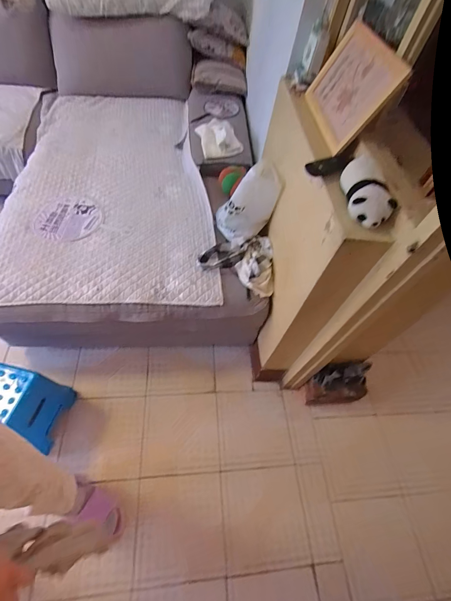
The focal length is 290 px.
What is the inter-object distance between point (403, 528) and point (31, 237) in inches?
65.25

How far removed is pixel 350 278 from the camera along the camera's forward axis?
0.702 m

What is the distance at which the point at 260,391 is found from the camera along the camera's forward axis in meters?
1.229

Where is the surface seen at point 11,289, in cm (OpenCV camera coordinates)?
(-68.7, -3.4, 94.3)

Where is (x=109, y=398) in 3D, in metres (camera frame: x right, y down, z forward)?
(-0.459, 0.387, 1.165)

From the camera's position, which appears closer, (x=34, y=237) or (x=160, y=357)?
(x=34, y=237)

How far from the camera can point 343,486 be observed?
1081 mm

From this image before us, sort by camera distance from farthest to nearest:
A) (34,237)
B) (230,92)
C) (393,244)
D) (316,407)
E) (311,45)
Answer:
(230,92) → (316,407) → (34,237) → (311,45) → (393,244)

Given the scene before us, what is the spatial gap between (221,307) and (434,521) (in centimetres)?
105.7

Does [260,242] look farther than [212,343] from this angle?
No

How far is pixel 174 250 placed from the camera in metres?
1.089

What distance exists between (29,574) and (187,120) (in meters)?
1.659

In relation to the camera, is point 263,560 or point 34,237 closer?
point 263,560

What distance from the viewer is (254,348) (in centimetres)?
128.1

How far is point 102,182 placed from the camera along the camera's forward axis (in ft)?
4.159

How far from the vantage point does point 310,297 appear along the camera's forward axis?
0.790m

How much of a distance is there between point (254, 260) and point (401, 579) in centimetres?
113.7

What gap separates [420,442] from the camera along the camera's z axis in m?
1.163

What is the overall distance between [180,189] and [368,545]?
149.8 centimetres

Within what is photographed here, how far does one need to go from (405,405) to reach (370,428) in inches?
7.82

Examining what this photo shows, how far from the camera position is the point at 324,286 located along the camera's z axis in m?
0.742

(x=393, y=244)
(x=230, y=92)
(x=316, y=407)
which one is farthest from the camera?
(x=230, y=92)

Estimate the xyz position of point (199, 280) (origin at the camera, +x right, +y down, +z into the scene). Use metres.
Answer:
(-0.092, -0.069, 1.027)
